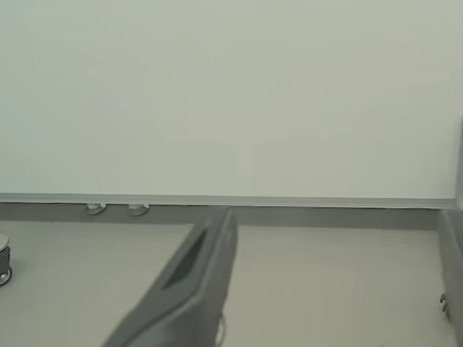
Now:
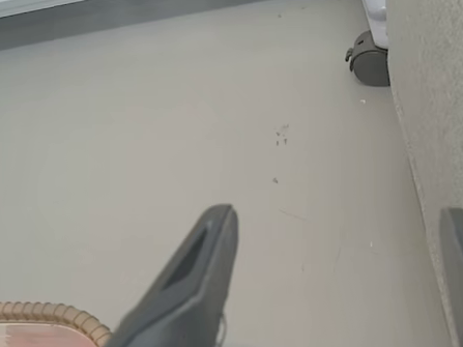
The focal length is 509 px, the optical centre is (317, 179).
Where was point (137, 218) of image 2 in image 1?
out of view
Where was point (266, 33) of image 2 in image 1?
[373, 259]
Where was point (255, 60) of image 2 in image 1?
[361, 282]
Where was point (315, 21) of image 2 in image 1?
[414, 257]
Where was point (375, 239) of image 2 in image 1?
out of view
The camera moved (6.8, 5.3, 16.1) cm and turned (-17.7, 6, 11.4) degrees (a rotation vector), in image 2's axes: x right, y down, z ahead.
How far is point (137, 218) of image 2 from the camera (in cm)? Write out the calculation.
Same point in image 1: out of view, so can't triangulate
Depth ≈ 51.9 cm
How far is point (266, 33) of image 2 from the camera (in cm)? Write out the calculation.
Same point in image 1: (373, 259)
Lens distortion: small
Without the rotation = (373, 259) rotated by (17.7, -6, -11.4) degrees = (318, 94)
Parallax in y = 94 − 33 = 61 px
Pixels from centre = 94 − 179 = -85 px
Depth = (focal length × move down − pixels from centre × move ahead) / parallax = (509 × 5.3 − (-85) × 16.1) / 61 = (2697.7 − (-1368.5)) / 61 = 4066.2 / 61 = 66.7 cm
